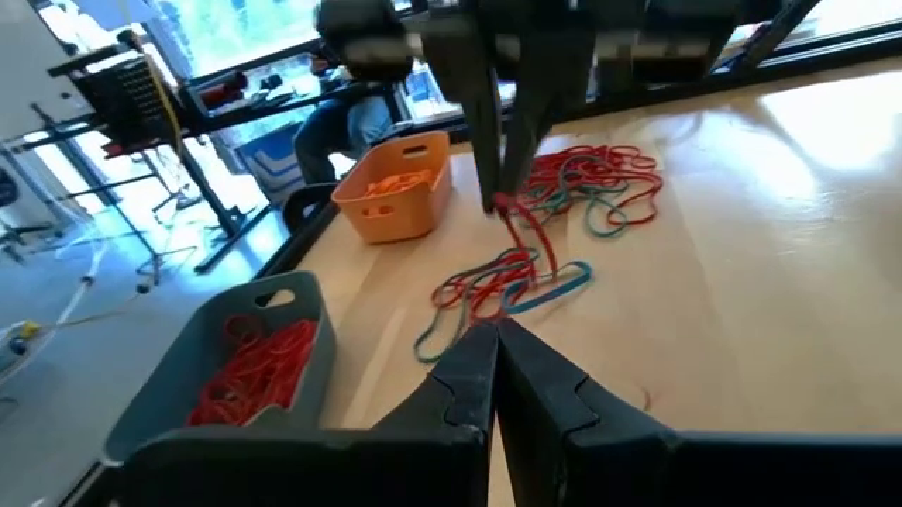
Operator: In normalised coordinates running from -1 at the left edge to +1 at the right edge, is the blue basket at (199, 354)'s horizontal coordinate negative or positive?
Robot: Negative
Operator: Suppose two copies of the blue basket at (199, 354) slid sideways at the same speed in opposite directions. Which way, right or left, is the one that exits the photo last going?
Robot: Right
